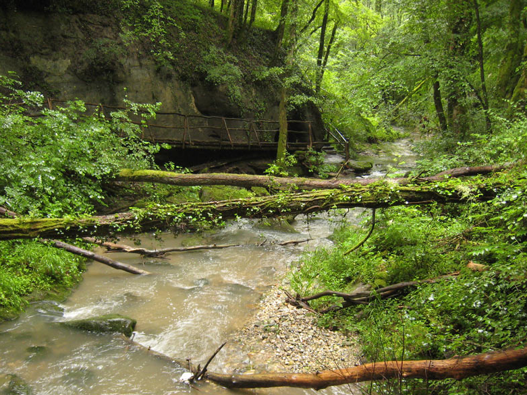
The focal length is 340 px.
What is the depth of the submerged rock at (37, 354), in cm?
498.8
